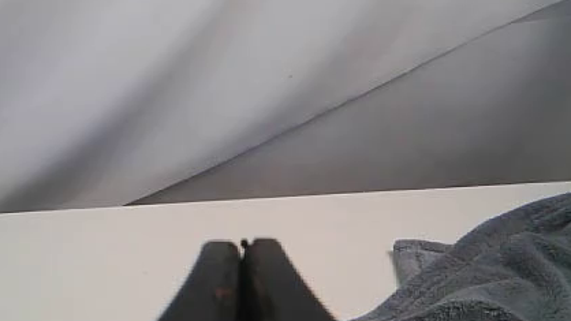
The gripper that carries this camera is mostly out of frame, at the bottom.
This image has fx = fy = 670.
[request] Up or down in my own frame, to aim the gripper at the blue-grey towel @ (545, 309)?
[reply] Down.
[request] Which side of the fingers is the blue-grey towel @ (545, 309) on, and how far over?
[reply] 16.9cm right.
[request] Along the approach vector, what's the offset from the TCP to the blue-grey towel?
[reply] Approximately 21.6cm.
